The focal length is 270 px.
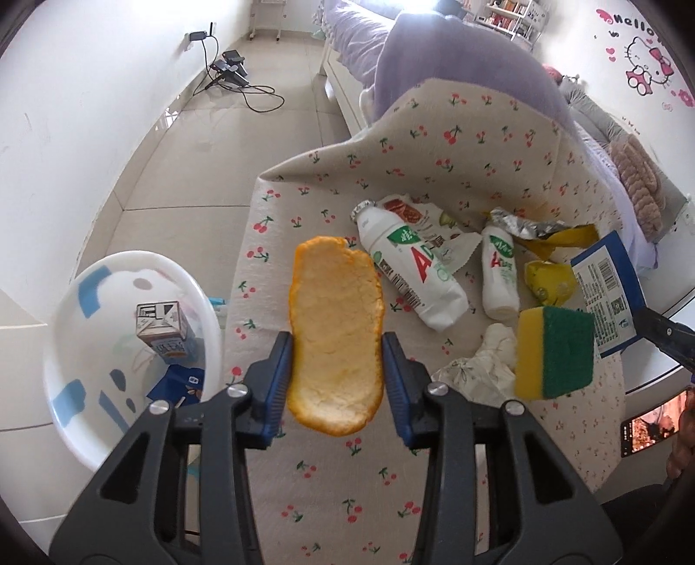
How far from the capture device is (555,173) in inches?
7.72

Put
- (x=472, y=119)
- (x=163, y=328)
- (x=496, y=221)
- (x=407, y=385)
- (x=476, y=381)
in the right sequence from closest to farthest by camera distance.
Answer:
(x=407, y=385) → (x=476, y=381) → (x=472, y=119) → (x=163, y=328) → (x=496, y=221)

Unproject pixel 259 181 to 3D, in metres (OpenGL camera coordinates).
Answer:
(-0.077, 0.093, -0.250)

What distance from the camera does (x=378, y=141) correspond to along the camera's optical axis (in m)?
0.205

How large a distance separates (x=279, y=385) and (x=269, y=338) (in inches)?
3.32

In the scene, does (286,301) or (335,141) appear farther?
(335,141)

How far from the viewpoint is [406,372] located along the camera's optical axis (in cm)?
8.9

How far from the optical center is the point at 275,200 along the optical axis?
229 mm

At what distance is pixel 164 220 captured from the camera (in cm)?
56.4

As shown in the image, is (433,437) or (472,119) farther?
(472,119)

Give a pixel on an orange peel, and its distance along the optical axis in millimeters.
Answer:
(335,335), 118 millimeters

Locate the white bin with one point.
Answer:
(87, 413)

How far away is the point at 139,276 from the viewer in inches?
7.83

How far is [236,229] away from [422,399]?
60.7cm

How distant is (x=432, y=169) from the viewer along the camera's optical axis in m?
0.220

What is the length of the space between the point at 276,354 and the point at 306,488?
0.331 feet

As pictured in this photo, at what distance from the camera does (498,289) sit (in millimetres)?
206

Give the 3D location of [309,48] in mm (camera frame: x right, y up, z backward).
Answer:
(-230, 1981, -1727)

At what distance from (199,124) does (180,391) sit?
3.116ft
